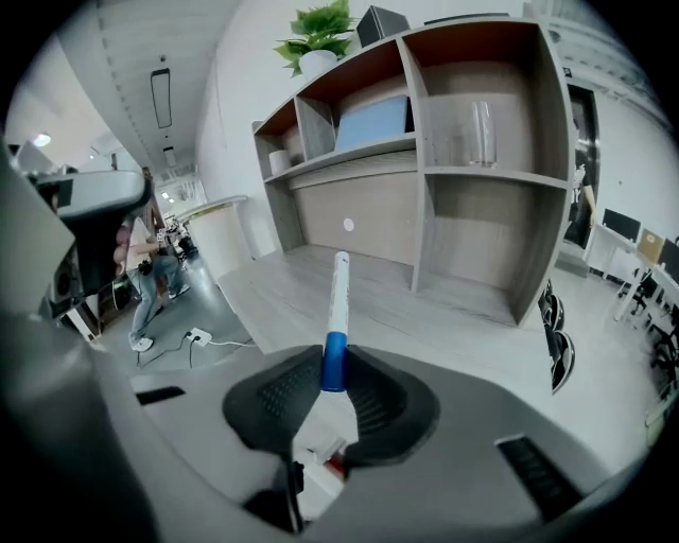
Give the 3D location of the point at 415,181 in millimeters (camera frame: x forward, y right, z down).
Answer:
(360, 199, -226)

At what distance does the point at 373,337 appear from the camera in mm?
278

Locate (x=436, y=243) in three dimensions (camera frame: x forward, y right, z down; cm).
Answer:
(39.8, 27.1, -7.1)

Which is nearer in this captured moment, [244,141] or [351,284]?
[351,284]

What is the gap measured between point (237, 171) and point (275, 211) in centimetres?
94.5

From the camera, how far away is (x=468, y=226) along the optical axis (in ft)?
1.054

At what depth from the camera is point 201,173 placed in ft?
8.603

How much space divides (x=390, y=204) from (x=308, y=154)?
27.8 centimetres

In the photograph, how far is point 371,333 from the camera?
289mm

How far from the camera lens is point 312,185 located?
23.86 inches

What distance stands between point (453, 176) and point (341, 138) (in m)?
0.318

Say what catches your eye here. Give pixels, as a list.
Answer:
- blue band [334, 363]

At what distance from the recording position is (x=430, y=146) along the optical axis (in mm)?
246

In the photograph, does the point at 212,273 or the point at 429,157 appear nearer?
the point at 429,157

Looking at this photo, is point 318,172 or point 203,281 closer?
point 318,172

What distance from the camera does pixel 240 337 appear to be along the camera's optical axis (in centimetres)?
83.9

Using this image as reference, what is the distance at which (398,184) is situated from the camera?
1.292 ft

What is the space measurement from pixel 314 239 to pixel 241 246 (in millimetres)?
497
